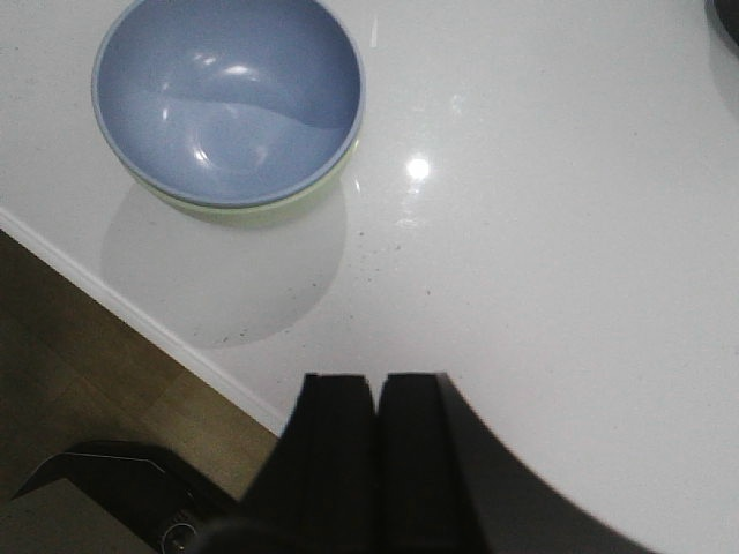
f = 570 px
<question>At what distance from the camera does the surface at (241, 129) appear in cm?</question>
<answer>It's roughly 34 cm from the lens.</answer>
<question>The surface at (625, 22) and the surface at (687, 380): distance in cm?</question>
<answer>About 26 cm.</answer>
<question>Is the camera more than 50 cm away from the surface at (628, 351)?</question>
<answer>no</answer>
<question>Identify whichever of the surface at (625, 22) and the surface at (685, 357) lies farther from the camera.</question>
<answer>That would be the surface at (625, 22).</answer>
<question>What is the depth value of the surface at (687, 380) in cm?</question>
<answer>The surface at (687, 380) sits about 31 cm away.</answer>
<question>If I'm looking through this camera, how far away is the surface at (566, 134) in cm?</question>
<answer>I'd estimate 37 cm.</answer>
<question>Need depth of the surface at (558, 282) from the camera. In cm, please.</question>
<answer>33 cm.</answer>
